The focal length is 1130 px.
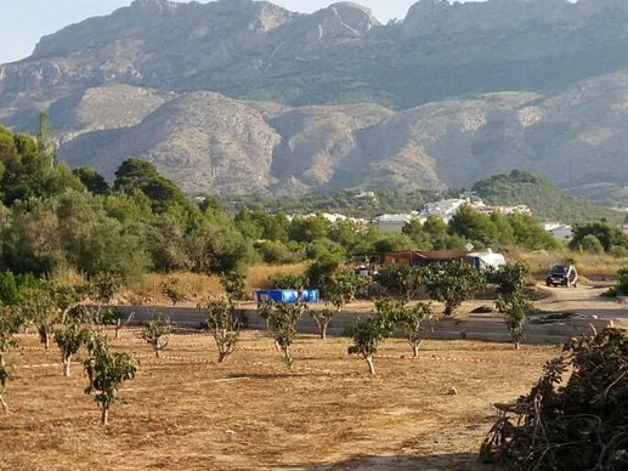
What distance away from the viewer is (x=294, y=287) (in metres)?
53.6

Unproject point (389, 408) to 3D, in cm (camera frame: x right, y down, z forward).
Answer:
(117, 274, 1811)

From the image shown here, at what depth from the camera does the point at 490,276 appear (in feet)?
173

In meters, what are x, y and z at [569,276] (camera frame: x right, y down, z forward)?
(13.81, 2.25, 63.91)

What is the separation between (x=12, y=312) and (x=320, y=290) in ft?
88.5

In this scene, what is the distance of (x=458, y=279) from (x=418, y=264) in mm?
23487

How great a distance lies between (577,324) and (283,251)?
125ft

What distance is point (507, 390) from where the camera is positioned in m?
20.8

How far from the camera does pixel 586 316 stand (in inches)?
1516

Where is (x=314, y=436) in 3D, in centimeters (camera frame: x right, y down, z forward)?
(-1, 268, 1510)

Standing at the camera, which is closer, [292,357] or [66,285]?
[292,357]

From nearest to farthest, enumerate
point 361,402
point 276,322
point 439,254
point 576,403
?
point 576,403 → point 361,402 → point 276,322 → point 439,254

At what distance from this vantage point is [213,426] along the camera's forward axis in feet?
52.0

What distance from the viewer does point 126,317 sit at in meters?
40.6

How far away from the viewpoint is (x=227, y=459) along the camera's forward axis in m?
13.3

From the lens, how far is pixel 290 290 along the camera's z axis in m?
52.8

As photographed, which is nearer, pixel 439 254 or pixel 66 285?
pixel 66 285

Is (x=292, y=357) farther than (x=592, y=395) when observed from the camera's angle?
Yes

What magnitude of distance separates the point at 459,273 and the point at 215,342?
17.0m

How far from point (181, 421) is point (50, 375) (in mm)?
7088

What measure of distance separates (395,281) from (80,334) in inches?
1036

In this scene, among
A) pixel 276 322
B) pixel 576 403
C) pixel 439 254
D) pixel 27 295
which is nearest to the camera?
pixel 576 403

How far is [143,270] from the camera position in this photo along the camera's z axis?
160 ft
